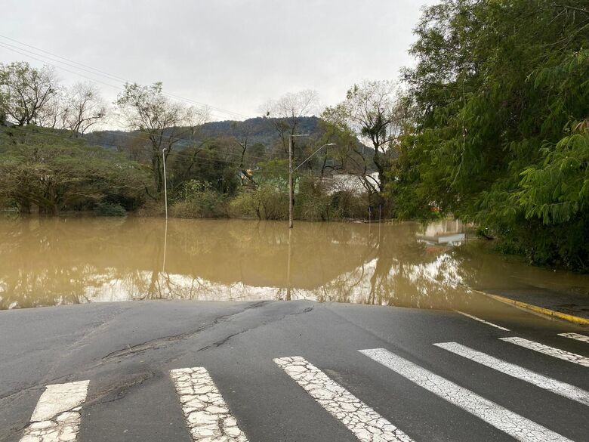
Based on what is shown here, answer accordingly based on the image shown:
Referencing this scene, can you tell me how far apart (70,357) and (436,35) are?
54.9 feet

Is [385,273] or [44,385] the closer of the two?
[44,385]

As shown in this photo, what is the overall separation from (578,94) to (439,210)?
10.1m

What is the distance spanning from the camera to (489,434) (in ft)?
10.6

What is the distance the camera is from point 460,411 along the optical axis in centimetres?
360

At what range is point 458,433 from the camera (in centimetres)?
323

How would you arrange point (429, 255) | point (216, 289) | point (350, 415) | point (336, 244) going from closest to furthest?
point (350, 415) < point (216, 289) < point (429, 255) < point (336, 244)

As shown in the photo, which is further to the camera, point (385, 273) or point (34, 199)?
point (34, 199)

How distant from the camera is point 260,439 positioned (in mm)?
3072

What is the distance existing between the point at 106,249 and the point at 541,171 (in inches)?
761

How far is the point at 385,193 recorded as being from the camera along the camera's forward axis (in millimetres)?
36281

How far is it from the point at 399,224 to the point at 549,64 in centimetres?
3746

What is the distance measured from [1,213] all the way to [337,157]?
39709mm

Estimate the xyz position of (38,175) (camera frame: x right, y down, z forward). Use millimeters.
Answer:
(-23974, -4249, 36438)

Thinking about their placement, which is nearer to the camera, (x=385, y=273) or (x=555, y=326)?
(x=555, y=326)

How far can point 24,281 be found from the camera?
1161 cm

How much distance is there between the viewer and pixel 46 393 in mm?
3859

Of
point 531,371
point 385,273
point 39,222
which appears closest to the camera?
point 531,371

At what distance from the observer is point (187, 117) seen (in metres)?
49.8

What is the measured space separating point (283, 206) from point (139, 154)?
27.6 m

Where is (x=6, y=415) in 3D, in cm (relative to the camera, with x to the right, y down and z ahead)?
(-253, 171, 341)

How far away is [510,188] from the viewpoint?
9.89 metres

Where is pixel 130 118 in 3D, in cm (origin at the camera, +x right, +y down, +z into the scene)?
(-2015, -1260, 4766)
